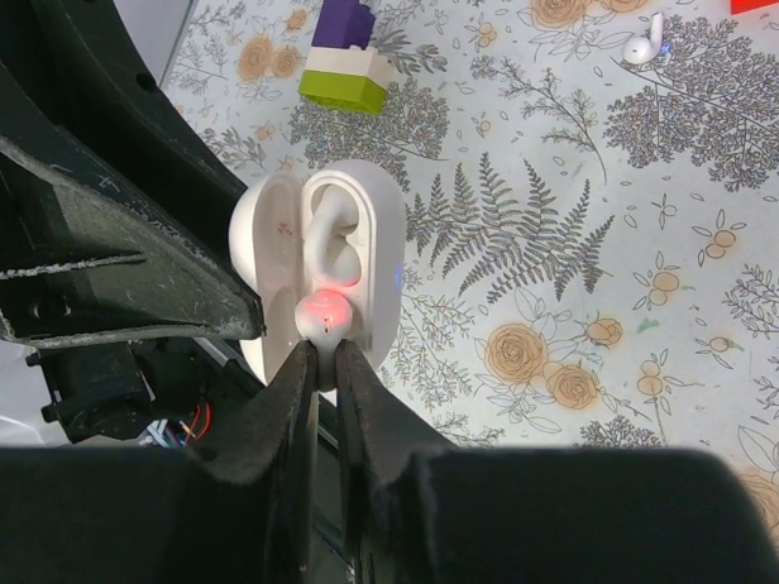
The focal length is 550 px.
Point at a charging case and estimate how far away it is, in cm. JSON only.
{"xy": [278, 204], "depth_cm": 13.7}
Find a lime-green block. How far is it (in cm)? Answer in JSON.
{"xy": [345, 91], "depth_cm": 41.7}
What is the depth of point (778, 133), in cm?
28.9
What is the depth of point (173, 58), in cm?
59.8
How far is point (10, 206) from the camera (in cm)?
15.6
